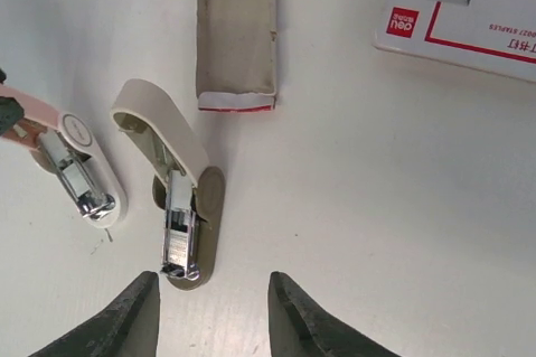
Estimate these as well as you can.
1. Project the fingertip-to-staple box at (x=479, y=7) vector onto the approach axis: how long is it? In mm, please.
90 mm
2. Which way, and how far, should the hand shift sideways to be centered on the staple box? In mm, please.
right 97 mm
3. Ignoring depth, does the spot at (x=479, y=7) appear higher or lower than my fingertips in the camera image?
higher
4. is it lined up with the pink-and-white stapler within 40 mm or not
no
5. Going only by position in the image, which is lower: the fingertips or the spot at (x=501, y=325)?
the spot at (x=501, y=325)
